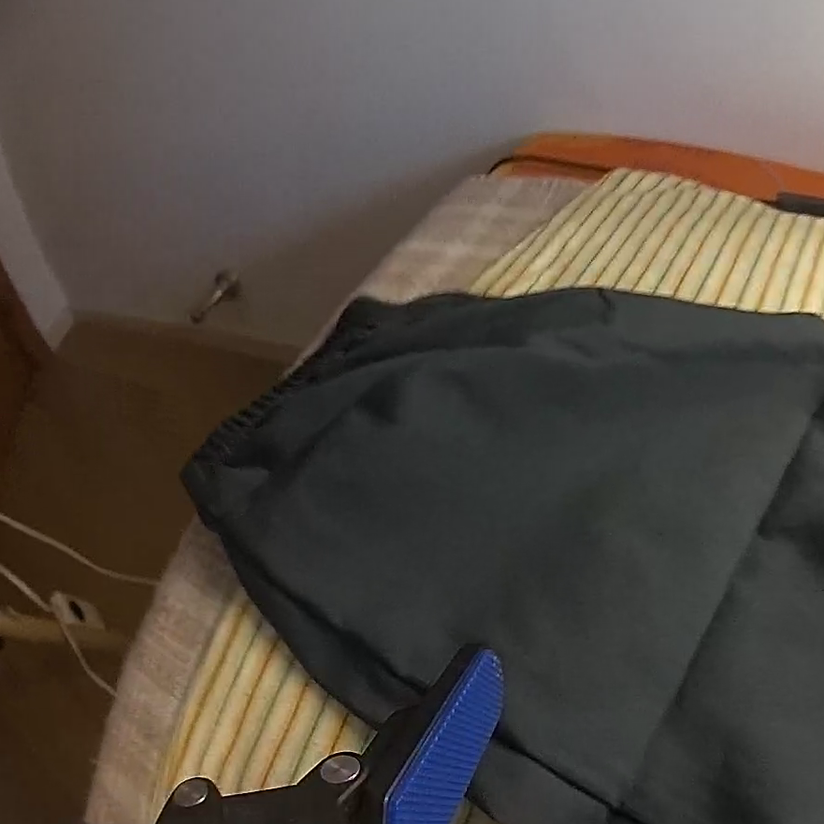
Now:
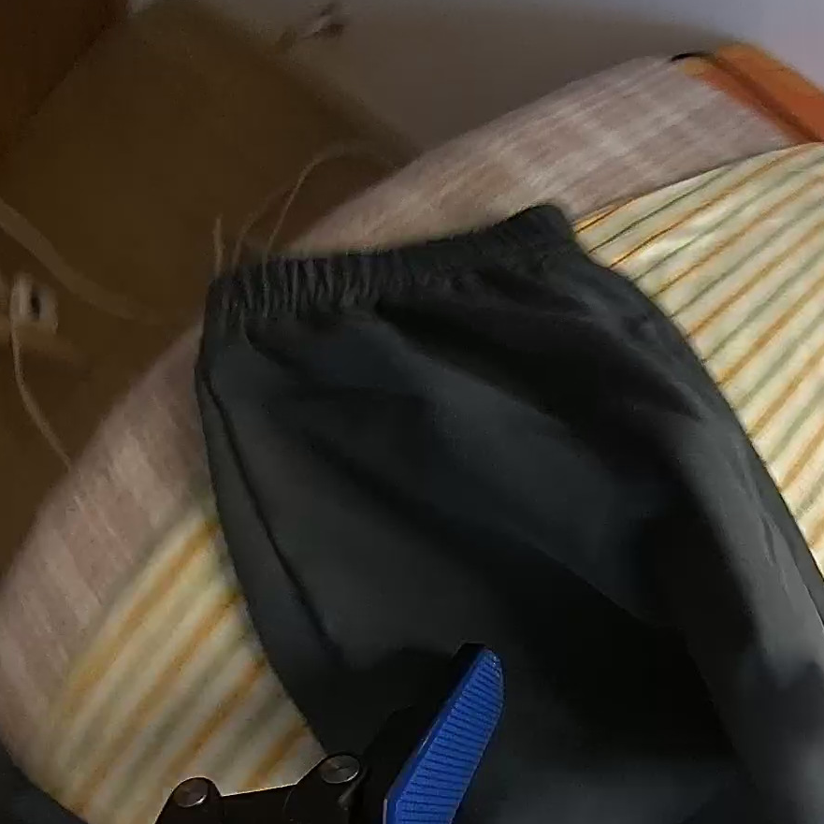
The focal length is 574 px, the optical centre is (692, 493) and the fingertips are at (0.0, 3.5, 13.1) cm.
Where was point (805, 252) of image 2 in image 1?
[631, 245]
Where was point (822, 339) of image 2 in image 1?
[667, 293]
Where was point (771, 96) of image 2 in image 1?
[571, 160]
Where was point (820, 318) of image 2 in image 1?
[659, 280]
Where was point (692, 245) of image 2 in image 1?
[538, 282]
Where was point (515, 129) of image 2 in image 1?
[382, 273]
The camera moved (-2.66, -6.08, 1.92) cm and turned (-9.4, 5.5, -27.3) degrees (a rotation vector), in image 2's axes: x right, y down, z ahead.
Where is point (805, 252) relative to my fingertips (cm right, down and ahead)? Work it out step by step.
Same point in image 1: (631, 245)
Lens distortion: large, but it has little effect on this depth
With the camera's turn undone = (631, 245) rotated by (9.4, -5.5, 27.3) degrees = (725, 111)
Parallax in y = 111 - 252 = -141 px
Pixels from centre = 111 - 493 = -382 px
Depth = (focal length * move down - pixels from centre * move ahead) / parallax = (574 * (-6.08) - (-382) * 1.92) / (-141) = (-3489.92 - (-733.44)) / (-141) = -2756.48 / (-141) = 19.5 cm
Right of the camera ≈ 4.2 cm
Down from the camera ≈ -8.9 cm
From the fingertips = (right, down, depth) - fingertips = (4.2, -8.9, 19.5) - (0.0, 3.5, 13.1) = (4.2, -12.4, 6.4) cm
Between the fingers? no
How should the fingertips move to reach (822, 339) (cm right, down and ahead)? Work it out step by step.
Same point in image 1: (667, 293)
Lens distortion: small
With the camera's turn undone = (667, 293) rotated by (9.4, -5.5, 27.3) degrees = (735, 182)
Parallax in y = 182 - 339 = -157 px
Pixels from centre = 182 - 493 = -311 px
Depth = (focal length * move down - pixels from centre * move ahead) / parallax = (574 * (-6.08) - (-311) * 1.92) / (-157) = (-3489.92 - (-597.12)) / (-157) = -2892.8 / (-157) = 18.4 cm
Right of the camera ≈ 4.4 cm
Down from the camera ≈ -5.2 cm
From the fingertips = (right, down, depth) - fingertips = (4.4, -5.2, 18.4) - (0.0, 3.5, 13.1) = (4.4, -8.7, 5.3) cm
Between the fingers? no
